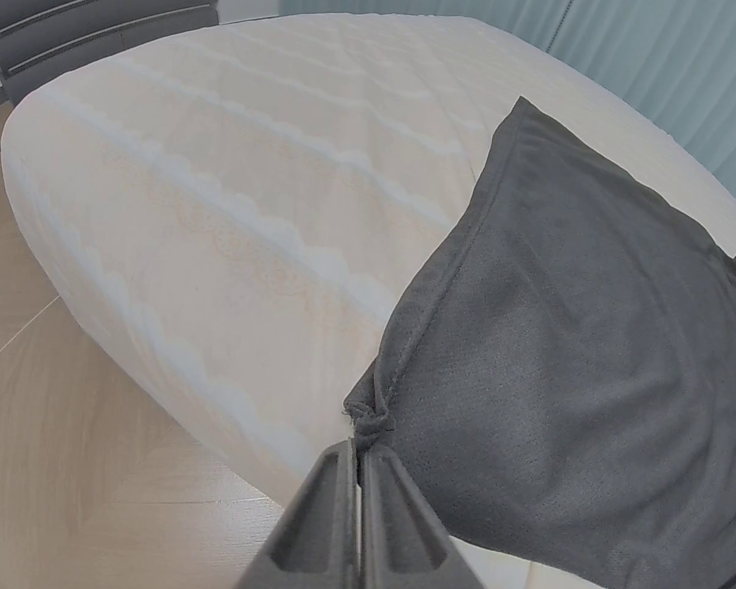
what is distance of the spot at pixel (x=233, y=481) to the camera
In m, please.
0.433 m
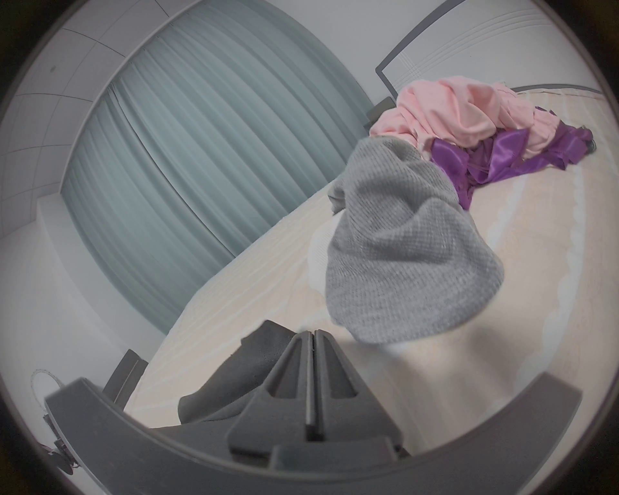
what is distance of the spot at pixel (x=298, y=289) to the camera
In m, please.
0.237 m
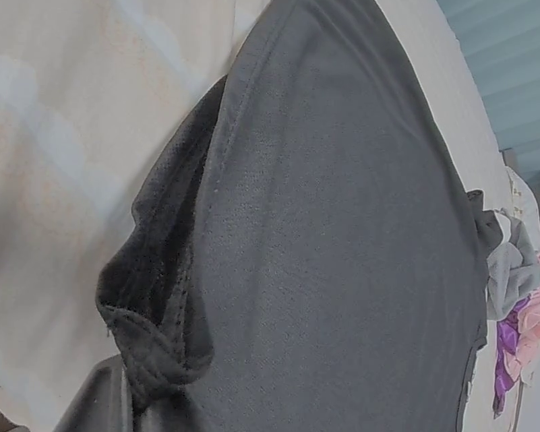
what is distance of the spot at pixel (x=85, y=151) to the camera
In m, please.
0.115 m
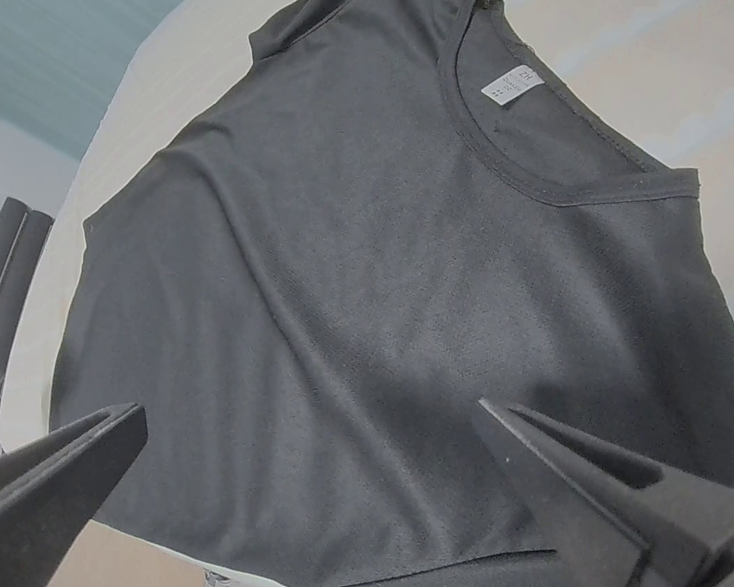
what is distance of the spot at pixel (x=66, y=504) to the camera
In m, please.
0.054 m
